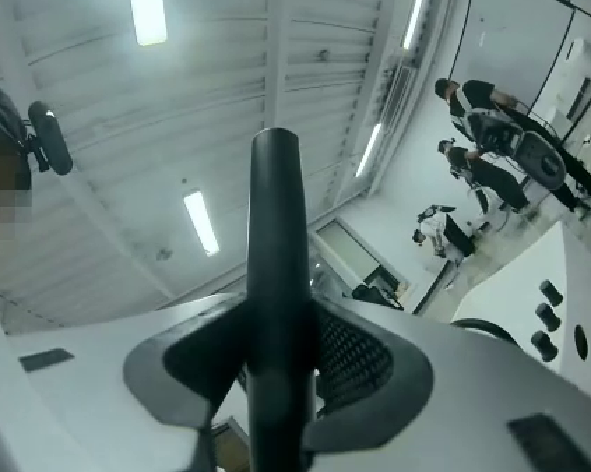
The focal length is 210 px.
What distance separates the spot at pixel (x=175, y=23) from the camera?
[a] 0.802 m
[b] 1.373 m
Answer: [a]
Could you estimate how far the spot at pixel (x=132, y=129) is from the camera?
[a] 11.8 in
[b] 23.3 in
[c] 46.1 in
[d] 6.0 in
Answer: [c]
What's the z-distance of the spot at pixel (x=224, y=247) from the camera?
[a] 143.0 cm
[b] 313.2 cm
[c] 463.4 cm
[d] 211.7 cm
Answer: [b]
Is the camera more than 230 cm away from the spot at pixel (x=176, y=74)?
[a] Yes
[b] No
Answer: [b]
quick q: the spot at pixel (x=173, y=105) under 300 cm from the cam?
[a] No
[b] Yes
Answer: [b]
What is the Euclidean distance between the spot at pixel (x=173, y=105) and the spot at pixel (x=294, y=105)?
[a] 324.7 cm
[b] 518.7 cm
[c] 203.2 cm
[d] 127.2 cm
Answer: [d]
